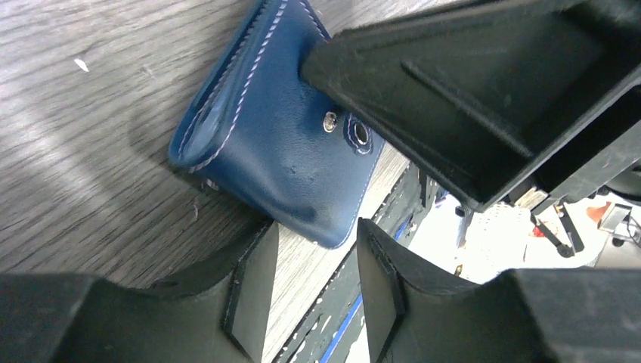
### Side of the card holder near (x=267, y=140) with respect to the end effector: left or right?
left

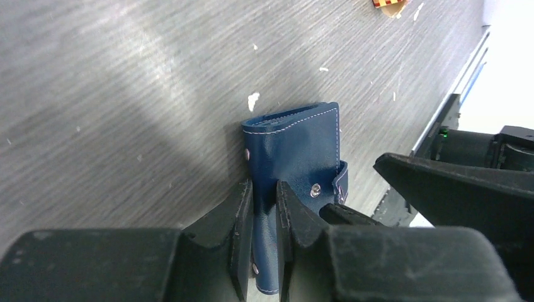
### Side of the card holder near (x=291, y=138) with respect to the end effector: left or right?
right

